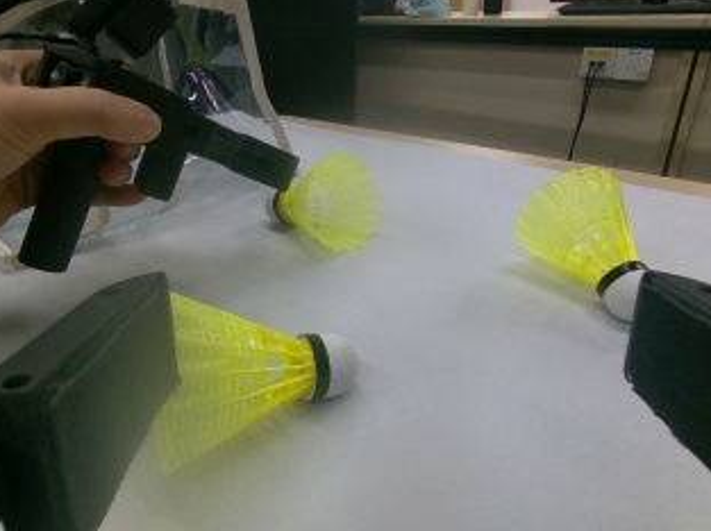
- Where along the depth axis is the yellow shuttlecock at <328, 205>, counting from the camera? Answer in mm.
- It's about 348 mm away.
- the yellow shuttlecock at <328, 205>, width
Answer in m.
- About 0.059 m, judging by the image.
